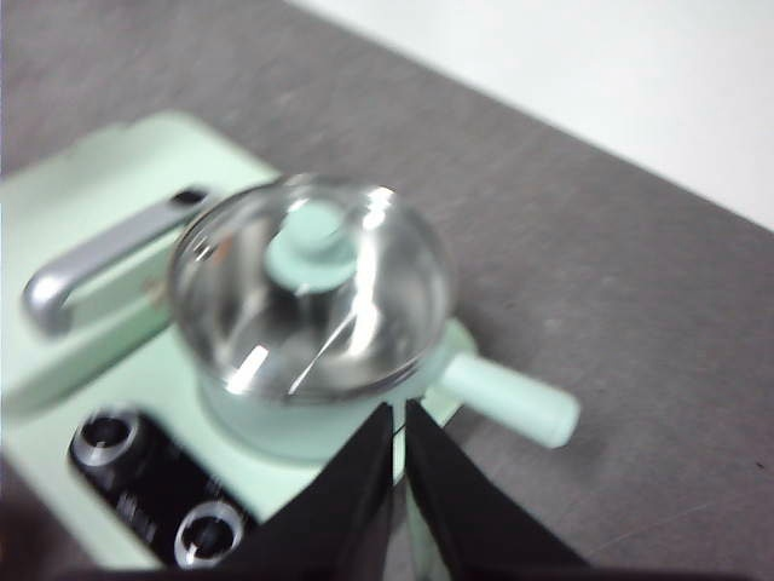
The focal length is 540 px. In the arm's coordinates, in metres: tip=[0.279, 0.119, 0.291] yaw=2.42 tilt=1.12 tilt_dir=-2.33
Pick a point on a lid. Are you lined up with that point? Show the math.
Lid: pixel (310, 283)
Going straight down, the gripper lands: below the picture
Error right in the picture ≈ -0.037 m
Error up in the picture ≈ 0.130 m
Picture right, in the arm's axes = (cos(yaw), sin(yaw)) = (cos(2.42), sin(2.42)) = (-0.751, 0.661)
Picture up, in the arm's axes = (-sin(yaw), cos(yaw)) = (-0.661, -0.751)
Move = error right × picture right + error up × picture up = -0.037 × (-0.751, 0.661) + 0.130 × (-0.661, -0.751) = (-0.058, -0.122) m
Target = tip + move = (0.279, 0.119) + (-0.058, -0.122) = (0.221, -0.003) m
Distance to move = √((-0.058)² + (-0.122)²) = 0.135 m
Lined up (within 0.02 m)? 0.135 ≥ 0.02, so no
